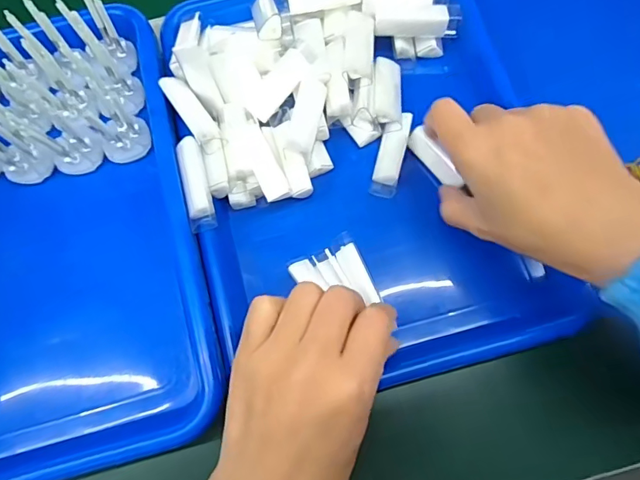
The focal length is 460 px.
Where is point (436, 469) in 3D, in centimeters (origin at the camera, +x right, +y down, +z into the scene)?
(8.5, 16.9, 33.6)

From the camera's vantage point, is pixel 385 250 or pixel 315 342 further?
pixel 385 250

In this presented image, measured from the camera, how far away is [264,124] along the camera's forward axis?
34.4 centimetres

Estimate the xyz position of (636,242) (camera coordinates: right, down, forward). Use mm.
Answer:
(151, 1, 218)

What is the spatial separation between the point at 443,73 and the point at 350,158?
10.7 centimetres

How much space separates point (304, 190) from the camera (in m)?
0.335

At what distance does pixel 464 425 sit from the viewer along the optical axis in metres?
0.354

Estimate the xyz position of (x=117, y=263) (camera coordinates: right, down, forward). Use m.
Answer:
(-0.172, 0.020, 0.389)

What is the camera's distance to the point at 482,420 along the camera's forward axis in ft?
1.161

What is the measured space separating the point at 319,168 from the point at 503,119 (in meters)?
0.134

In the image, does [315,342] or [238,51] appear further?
[238,51]

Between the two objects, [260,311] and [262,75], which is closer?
[260,311]

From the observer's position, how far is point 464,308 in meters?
0.320

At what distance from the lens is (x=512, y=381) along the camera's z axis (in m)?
0.367

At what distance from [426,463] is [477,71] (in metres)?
0.302

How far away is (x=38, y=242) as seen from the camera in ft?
1.225

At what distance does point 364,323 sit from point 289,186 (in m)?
0.134

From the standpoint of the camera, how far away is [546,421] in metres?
0.342

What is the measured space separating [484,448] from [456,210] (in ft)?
0.598

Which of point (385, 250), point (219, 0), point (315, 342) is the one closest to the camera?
point (315, 342)

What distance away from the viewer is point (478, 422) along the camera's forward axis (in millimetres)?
354

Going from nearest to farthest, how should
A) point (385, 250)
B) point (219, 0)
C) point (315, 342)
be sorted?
point (315, 342), point (385, 250), point (219, 0)

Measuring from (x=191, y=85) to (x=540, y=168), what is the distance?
0.809 feet
